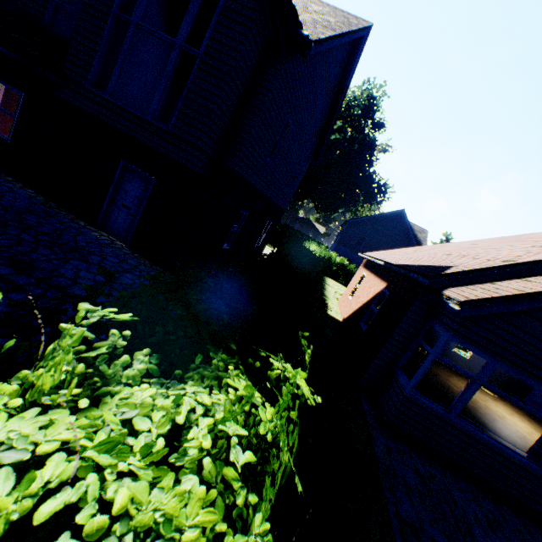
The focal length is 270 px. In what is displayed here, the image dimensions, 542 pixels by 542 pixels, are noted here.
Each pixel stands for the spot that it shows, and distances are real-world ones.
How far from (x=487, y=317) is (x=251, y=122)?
7.12m

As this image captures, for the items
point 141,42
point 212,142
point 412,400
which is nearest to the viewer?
point 412,400

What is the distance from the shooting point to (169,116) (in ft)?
58.6

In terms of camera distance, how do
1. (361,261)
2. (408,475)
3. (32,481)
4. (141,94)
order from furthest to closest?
(361,261) > (141,94) > (408,475) > (32,481)

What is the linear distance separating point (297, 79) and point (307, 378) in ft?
27.7

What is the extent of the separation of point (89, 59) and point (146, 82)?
10.7m

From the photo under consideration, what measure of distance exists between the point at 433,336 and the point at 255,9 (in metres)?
17.4

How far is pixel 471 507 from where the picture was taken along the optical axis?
201 inches

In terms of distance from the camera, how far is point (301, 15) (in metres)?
8.05

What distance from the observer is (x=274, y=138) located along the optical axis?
352 inches

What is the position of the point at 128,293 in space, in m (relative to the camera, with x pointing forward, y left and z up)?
(1.68, 0.88, -0.14)

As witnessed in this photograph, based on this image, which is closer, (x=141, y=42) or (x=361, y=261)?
(x=141, y=42)

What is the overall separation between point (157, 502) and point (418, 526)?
524cm

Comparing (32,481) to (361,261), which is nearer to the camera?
(32,481)

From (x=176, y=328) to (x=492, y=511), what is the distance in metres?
7.57

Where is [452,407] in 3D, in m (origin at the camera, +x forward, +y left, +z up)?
(5.94, -3.98, -3.00)

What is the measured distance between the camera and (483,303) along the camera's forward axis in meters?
5.00

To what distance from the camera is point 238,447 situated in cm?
106

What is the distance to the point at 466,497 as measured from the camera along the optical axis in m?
5.32

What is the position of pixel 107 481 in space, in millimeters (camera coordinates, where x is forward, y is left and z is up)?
(840, 508, -653)

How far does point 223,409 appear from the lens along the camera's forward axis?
1163 millimetres

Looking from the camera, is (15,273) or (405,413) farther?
(405,413)

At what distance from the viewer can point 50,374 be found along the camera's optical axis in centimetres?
92
